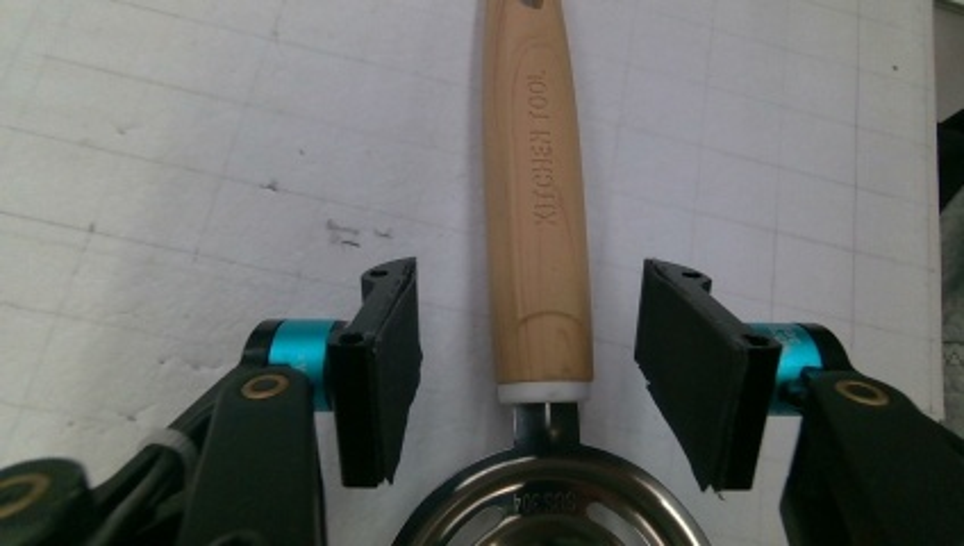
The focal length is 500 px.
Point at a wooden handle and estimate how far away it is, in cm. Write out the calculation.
Location: (533, 164)
Edges: (487, 197), (580, 192)
Apparent span = √((580 - 487)² + (197 - 192)²) = 93 px
Physical span ≈ 2.0 cm
Distance from the camera = focal length × physical span / apparent span = 500 × 2.0 / 93 = 10.8 cm
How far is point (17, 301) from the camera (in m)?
0.106
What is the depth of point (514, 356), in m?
0.100
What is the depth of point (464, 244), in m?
0.122
